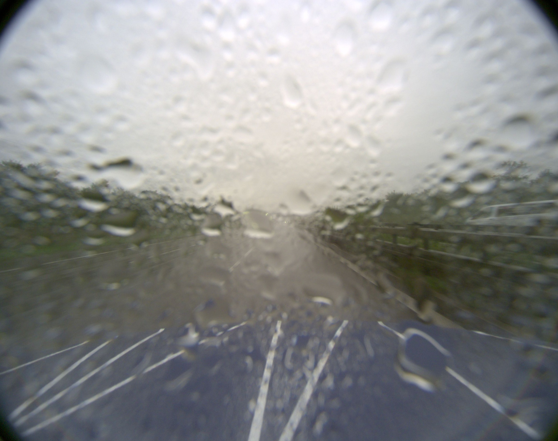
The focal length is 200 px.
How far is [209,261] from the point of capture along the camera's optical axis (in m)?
8.46

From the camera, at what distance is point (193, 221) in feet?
134

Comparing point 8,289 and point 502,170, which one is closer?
point 8,289

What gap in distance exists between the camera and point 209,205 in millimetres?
53530

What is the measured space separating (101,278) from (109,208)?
22829mm

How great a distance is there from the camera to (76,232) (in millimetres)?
17614

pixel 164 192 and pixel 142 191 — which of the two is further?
pixel 164 192

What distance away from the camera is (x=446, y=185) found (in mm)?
34807

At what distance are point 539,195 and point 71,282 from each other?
127 feet

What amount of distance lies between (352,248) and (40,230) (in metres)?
22.0

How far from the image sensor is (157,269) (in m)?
7.19

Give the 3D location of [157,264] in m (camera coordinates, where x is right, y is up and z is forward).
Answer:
(-5.00, -1.71, 7.97)

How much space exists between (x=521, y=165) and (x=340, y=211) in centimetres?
2809

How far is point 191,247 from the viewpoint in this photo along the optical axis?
43.8ft

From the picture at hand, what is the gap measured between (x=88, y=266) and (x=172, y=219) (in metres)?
27.6

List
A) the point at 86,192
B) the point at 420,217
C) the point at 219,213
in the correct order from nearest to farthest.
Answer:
1. the point at 86,192
2. the point at 420,217
3. the point at 219,213

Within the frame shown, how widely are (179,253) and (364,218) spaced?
456 inches

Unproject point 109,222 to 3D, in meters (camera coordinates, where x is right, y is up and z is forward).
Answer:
(-18.62, 0.01, 21.34)

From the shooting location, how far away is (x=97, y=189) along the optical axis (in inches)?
848

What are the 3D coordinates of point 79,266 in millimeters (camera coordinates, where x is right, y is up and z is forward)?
(-8257, -1787, 8076)

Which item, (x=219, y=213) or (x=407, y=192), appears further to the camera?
(x=219, y=213)

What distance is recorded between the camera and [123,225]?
2292 centimetres

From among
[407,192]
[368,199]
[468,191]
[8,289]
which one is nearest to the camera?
[8,289]
